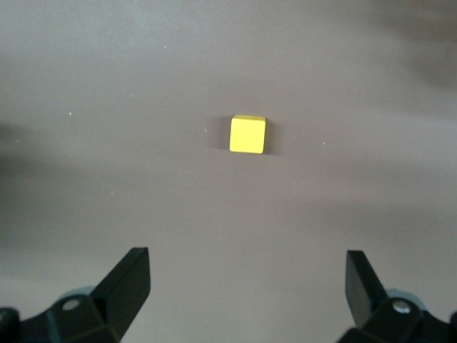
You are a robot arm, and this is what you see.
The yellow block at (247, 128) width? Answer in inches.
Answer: 1.9 in
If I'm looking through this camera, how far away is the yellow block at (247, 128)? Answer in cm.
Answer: 49.2 cm
